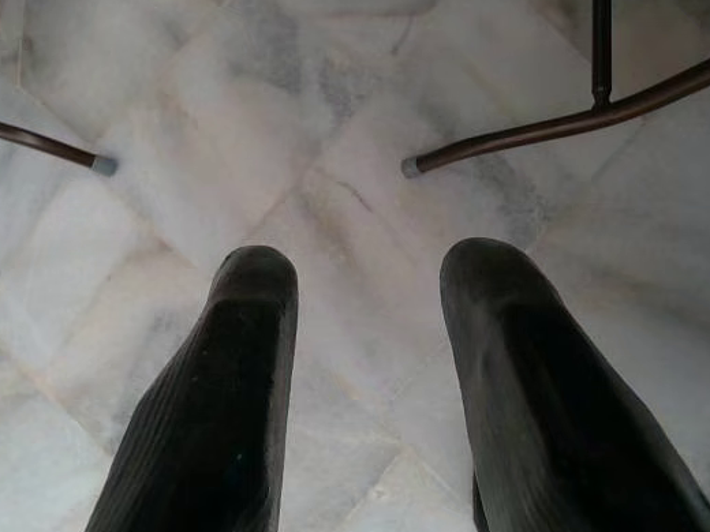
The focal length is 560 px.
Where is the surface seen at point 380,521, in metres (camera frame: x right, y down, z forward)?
(0.027, 0.290, 0.656)

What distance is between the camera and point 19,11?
0.863 metres

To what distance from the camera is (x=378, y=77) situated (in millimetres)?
764

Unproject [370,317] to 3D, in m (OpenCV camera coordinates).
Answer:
(0.018, 0.063, 0.699)

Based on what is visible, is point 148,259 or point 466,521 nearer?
point 466,521

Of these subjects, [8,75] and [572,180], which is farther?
[8,75]

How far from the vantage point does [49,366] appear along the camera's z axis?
74.0 cm

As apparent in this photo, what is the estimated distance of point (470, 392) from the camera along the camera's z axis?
0.287ft

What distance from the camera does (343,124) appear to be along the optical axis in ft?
2.472

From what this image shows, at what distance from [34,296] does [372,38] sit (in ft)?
1.911

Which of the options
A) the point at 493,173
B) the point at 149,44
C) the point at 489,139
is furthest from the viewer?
the point at 149,44

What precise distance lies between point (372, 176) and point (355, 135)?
0.204 feet

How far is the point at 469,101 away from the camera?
0.741 metres

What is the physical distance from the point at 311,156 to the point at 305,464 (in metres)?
0.386

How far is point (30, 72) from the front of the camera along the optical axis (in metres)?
0.838

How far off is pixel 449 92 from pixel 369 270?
0.261m

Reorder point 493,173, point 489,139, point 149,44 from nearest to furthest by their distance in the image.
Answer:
point 489,139
point 493,173
point 149,44

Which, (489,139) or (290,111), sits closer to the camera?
(489,139)

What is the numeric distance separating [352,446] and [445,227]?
11.26 inches

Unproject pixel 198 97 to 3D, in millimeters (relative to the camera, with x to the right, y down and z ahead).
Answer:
(-222, -238, 790)

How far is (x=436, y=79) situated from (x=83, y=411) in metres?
0.629

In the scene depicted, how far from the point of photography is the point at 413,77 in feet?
2.488

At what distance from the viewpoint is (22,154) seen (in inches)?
31.91
